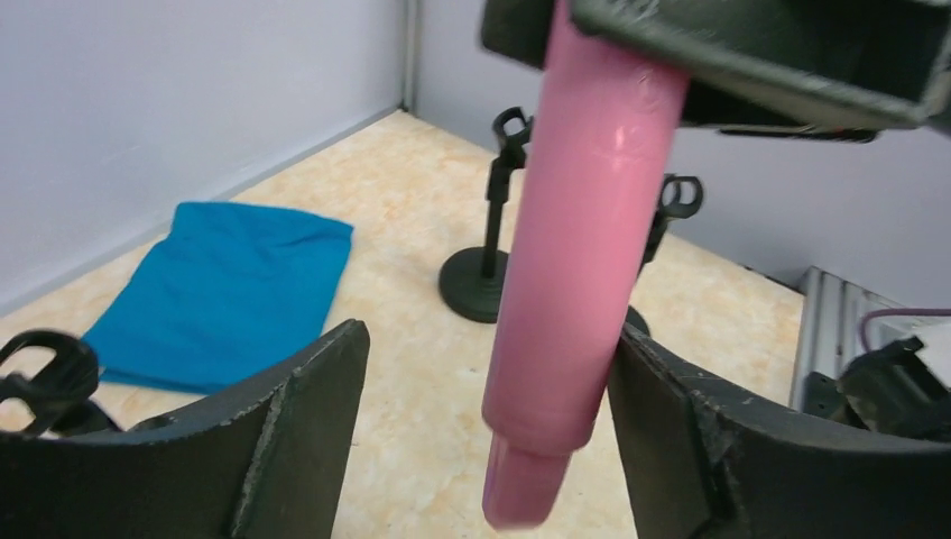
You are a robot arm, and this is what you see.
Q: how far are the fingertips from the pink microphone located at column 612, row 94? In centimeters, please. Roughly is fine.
8 cm
